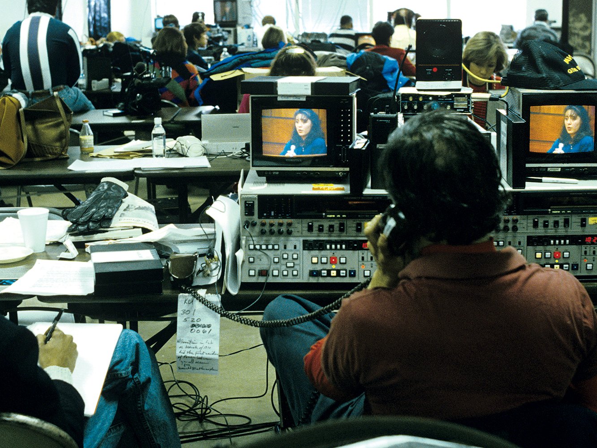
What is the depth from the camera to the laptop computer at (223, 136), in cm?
387.7
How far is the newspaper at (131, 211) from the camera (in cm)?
267.6
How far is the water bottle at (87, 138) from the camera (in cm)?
384.4
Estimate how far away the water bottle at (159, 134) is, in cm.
379.5
